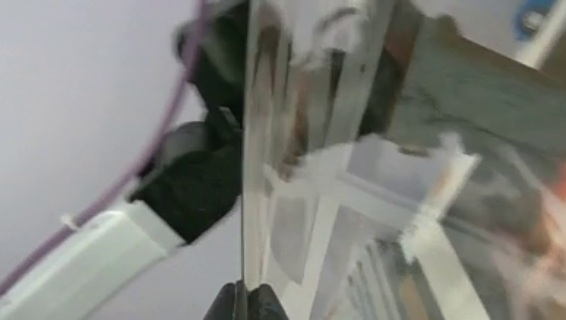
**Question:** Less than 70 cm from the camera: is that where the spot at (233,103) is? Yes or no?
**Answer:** yes

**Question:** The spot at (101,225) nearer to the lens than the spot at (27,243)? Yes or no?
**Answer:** yes

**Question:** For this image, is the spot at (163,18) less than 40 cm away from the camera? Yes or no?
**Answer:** no

